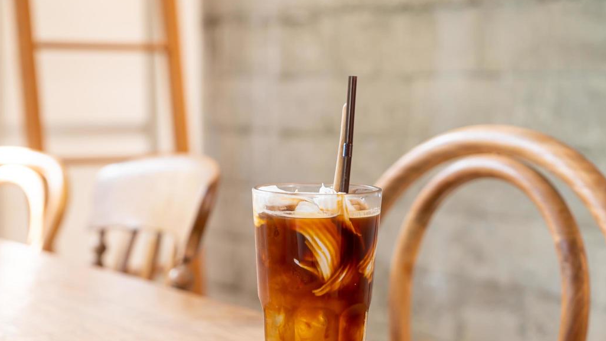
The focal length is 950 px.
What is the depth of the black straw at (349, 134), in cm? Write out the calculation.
Opposite edges: (351, 75), (344, 193)
True size ≈ 6.9 cm
Apparent size = √((351 − 344)² + (193 − 75)²) = 118 px
Depth = focal length × true size ÷ apparent size = 950 × 6.9 ÷ 118 = 55.6 cm
